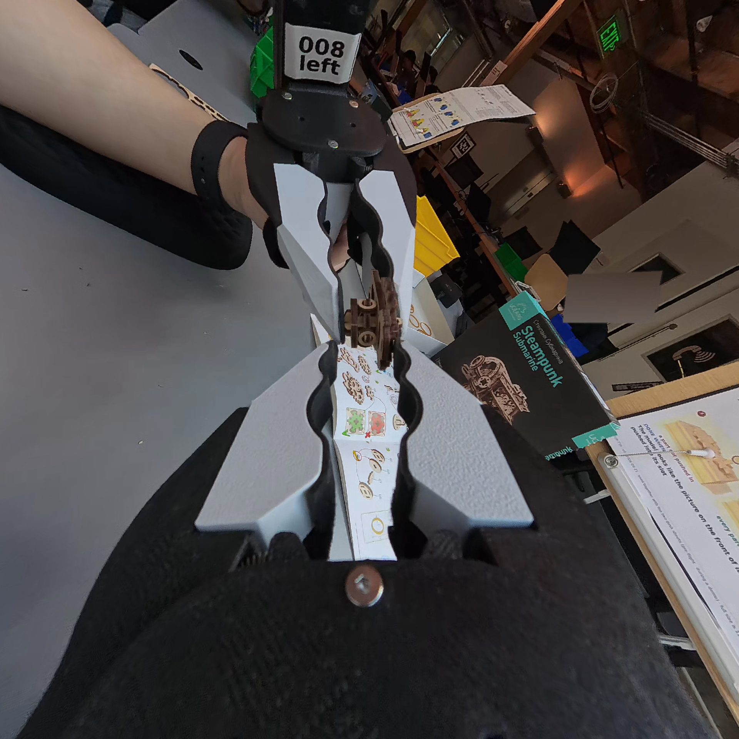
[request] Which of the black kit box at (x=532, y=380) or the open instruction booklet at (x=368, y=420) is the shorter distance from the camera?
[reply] open instruction booklet
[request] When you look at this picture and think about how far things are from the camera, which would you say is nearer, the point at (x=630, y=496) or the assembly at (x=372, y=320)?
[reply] assembly at (x=372, y=320)
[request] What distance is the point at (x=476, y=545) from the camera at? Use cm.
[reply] 6.2
